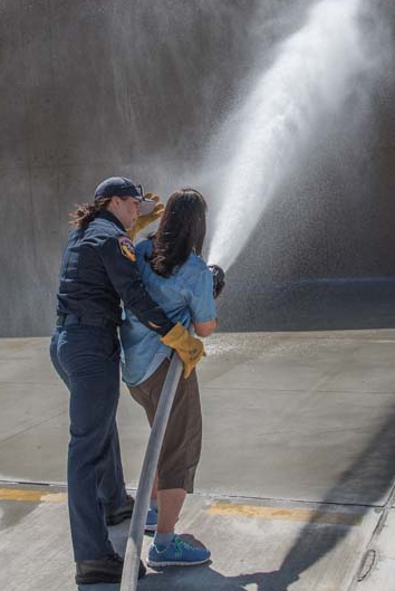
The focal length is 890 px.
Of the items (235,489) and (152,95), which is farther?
(152,95)

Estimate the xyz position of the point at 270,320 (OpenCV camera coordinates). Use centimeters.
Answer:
(74, 25, 906)

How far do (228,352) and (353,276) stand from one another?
4.49 metres

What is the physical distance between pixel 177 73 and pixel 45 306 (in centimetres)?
364

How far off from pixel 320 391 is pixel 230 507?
209 centimetres

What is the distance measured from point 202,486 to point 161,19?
353 inches

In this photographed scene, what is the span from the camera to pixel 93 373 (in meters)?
3.46

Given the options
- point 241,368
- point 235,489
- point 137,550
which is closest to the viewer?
point 137,550

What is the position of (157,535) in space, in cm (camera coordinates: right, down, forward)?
(-16, 96, 360)

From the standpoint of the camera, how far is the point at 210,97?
11.9 metres

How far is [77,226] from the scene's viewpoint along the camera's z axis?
368 centimetres

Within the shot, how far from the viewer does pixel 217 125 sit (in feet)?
39.0

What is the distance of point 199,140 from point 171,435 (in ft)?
29.0

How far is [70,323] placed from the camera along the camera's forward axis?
3.53m

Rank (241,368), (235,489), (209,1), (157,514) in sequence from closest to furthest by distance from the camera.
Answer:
(157,514) → (235,489) → (241,368) → (209,1)

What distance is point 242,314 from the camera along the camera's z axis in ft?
31.2

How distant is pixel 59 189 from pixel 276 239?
3339mm

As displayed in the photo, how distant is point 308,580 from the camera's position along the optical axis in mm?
3346

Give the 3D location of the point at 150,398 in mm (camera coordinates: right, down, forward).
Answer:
(-190, 411, 3600)

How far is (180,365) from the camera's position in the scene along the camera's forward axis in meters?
3.37

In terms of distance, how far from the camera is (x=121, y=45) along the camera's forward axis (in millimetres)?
12286

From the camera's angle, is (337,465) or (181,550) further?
(337,465)

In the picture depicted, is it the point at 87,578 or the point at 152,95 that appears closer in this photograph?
the point at 87,578
